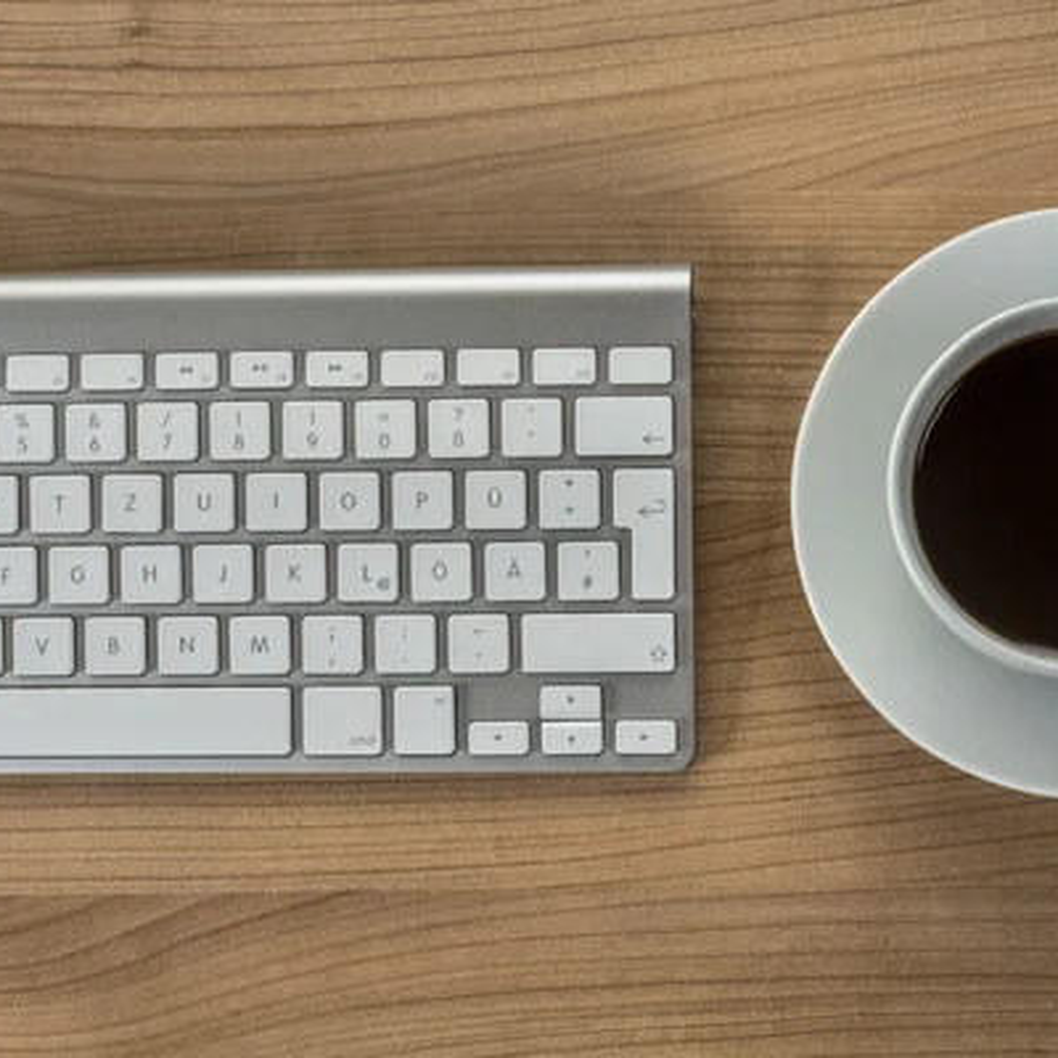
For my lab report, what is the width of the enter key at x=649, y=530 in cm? 1.5
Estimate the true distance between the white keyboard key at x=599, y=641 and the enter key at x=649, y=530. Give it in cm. 3.2
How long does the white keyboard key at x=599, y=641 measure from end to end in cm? 4.0
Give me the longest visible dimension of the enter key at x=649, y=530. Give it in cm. 3.4
